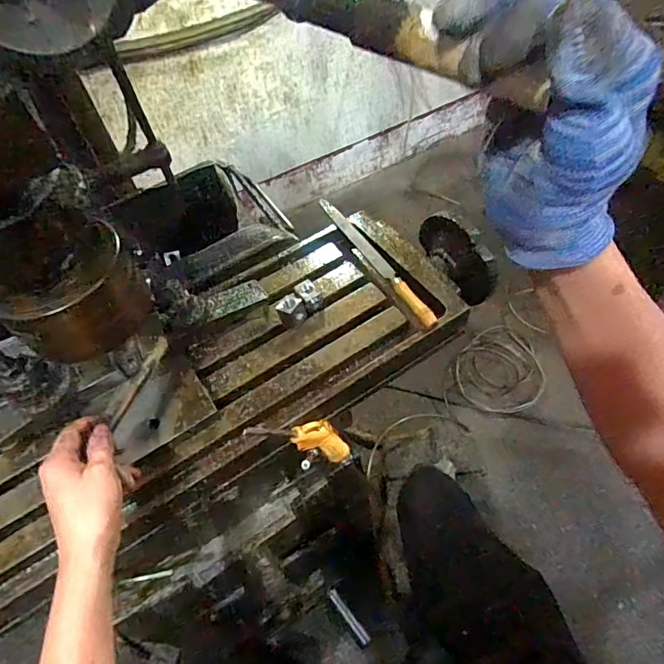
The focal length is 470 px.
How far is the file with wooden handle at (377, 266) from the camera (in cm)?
64.4
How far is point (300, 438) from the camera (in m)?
0.544
